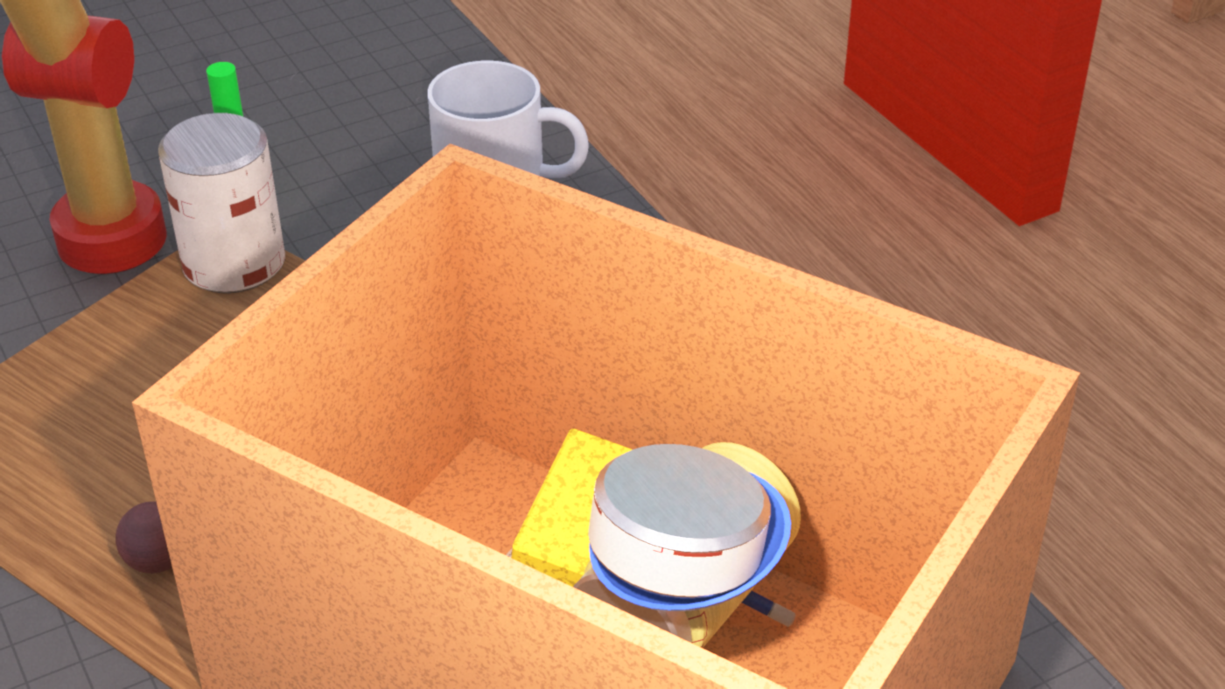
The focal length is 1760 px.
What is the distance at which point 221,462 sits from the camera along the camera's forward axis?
2.734 ft

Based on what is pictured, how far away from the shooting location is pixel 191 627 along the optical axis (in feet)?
3.124

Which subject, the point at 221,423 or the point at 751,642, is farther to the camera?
the point at 751,642

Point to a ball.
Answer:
(143, 539)

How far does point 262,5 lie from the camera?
1.577 m

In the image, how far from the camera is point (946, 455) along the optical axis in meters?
0.924

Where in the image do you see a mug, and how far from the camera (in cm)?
(494, 100), 135.6 cm

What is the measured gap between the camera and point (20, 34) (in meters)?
1.160

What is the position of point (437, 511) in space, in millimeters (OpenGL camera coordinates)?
(-108, -103, -1092)

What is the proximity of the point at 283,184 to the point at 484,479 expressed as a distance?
1.223 feet

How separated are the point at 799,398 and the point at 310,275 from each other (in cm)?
27.1

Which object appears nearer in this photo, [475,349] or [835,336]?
[835,336]

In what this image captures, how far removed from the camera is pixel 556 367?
3.470 ft

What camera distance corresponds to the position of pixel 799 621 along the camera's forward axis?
40.31 inches

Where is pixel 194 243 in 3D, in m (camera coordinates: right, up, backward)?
(-0.292, 0.071, -1.232)

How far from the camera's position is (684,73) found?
276.7 cm

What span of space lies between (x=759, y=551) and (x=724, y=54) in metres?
2.055

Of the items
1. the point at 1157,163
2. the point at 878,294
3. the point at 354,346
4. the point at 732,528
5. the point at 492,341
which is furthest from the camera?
the point at 1157,163

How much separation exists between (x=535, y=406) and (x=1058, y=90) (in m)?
1.437
